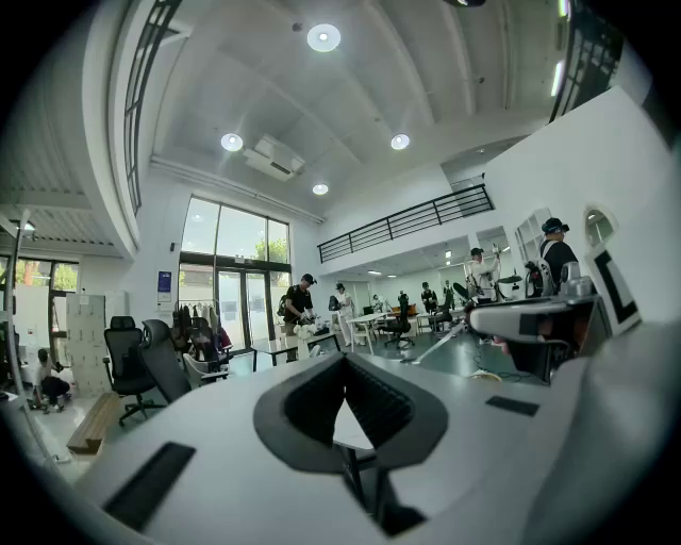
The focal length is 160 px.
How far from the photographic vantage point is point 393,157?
468.5cm

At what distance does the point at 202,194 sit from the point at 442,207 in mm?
6729

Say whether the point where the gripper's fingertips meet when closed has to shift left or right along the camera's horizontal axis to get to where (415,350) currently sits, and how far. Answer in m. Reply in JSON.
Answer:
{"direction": "right", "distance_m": 1.397}

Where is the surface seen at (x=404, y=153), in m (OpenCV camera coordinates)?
(2.125, -3.987, 4.425)

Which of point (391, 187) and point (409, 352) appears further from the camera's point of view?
point (391, 187)

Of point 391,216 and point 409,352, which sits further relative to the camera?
point 391,216

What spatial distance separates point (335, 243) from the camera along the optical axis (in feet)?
19.98

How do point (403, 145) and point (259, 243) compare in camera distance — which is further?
point (259, 243)

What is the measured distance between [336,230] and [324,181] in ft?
6.56

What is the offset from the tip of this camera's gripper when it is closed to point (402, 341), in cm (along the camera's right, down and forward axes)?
(144.0, 154.8, 336.5)

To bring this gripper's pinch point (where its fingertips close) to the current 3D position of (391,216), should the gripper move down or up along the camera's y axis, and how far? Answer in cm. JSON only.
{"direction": "up", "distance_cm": 180.8}

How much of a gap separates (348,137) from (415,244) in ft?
12.71

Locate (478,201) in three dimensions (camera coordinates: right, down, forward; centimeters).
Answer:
(372.9, -194.8, 336.8)

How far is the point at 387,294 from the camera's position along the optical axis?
797.2 cm

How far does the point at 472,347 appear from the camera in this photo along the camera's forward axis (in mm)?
2153

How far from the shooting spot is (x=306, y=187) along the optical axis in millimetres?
5869

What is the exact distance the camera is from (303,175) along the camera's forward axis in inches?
206.40

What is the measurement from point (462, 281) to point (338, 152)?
7529mm

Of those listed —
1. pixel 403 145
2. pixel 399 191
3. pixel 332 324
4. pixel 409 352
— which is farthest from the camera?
pixel 332 324

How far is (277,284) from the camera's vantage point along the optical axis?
5.06 metres

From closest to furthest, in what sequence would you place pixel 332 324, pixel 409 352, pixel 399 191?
pixel 409 352, pixel 399 191, pixel 332 324

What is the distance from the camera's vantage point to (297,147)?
4.16 metres

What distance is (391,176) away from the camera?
4725mm

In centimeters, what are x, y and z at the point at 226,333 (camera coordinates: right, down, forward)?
(-268.9, 142.0, 316.0)

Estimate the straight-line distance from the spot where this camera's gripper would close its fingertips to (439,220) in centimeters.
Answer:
487.8

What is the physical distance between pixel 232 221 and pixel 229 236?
1.724 feet

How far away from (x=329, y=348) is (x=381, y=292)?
198.54 inches
